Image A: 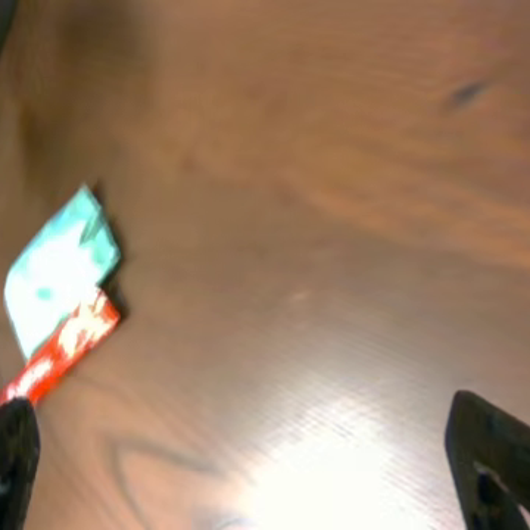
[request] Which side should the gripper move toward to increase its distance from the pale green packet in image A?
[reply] Right
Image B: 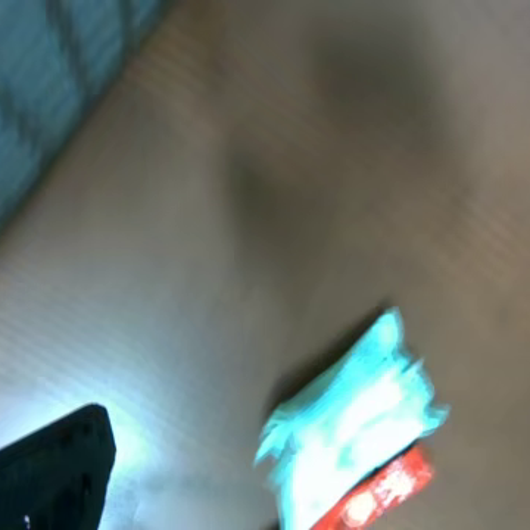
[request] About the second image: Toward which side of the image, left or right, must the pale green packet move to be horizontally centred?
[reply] Left
